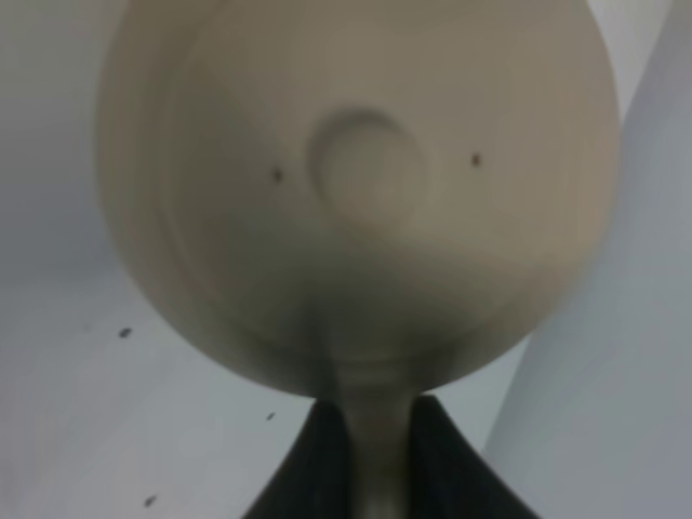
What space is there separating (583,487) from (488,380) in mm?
146

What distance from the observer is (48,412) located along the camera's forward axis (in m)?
0.21

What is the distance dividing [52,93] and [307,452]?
0.382 feet

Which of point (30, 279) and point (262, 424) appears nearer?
point (30, 279)

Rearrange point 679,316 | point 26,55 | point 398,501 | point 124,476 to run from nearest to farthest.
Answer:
point 398,501
point 26,55
point 124,476
point 679,316

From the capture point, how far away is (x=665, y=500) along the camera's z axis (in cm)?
53.0

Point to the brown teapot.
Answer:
(357, 184)

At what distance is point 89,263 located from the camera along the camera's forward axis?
19.1 centimetres

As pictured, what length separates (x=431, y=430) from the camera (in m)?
0.10

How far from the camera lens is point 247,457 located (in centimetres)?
30.3

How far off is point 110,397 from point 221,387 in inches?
2.04

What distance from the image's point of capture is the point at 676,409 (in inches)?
19.64

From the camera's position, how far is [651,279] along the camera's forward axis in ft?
1.58

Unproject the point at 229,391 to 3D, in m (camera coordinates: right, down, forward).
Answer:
(-0.047, 0.053, 0.271)

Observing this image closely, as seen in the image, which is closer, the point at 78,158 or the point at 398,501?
the point at 398,501

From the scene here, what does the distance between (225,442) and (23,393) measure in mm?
107

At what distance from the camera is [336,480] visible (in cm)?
9.2

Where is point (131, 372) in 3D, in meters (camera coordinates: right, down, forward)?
(-0.072, 0.037, 0.224)
